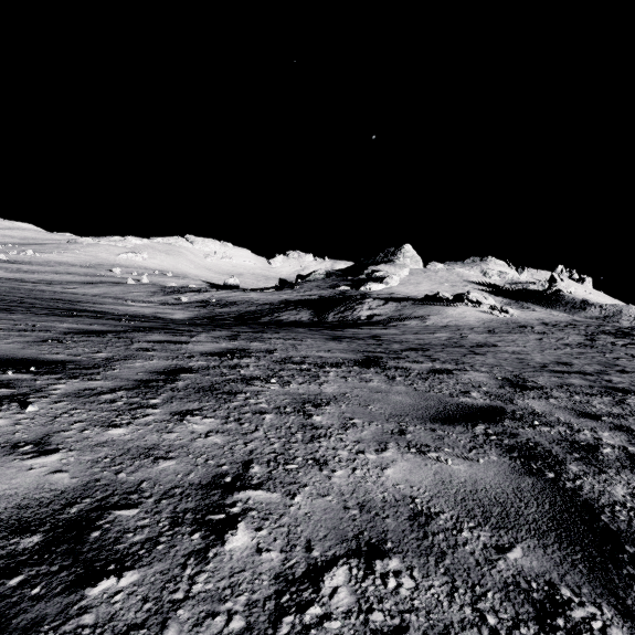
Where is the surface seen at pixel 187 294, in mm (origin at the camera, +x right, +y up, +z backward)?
(-17196, 3016, -46023)

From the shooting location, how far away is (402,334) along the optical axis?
16.7 meters

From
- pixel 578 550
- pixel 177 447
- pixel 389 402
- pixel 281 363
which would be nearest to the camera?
pixel 578 550

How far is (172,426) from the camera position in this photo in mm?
1996

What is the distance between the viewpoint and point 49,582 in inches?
35.6

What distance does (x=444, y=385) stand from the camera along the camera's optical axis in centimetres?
435

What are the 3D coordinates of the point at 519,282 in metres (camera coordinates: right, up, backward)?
(42.08, 7.32, -75.07)

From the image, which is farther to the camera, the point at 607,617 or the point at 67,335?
the point at 67,335

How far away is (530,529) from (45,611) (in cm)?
164

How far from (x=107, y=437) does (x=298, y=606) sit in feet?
4.29

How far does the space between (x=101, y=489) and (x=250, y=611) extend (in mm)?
782

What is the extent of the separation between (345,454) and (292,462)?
0.33 metres

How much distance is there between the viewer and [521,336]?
745 inches

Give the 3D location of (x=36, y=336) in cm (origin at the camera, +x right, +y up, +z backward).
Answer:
(-347, -24, -426)

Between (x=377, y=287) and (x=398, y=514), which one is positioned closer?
(x=398, y=514)

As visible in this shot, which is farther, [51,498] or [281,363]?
[281,363]

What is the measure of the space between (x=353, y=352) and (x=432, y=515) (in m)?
5.22

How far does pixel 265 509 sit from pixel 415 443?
1.21 meters

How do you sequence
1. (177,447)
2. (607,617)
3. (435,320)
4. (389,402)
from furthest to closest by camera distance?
(435,320) > (389,402) > (177,447) > (607,617)

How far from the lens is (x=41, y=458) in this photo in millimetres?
1482

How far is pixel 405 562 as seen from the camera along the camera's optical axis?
3.82 feet

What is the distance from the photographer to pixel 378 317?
2742 centimetres

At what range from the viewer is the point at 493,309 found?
99.5 ft
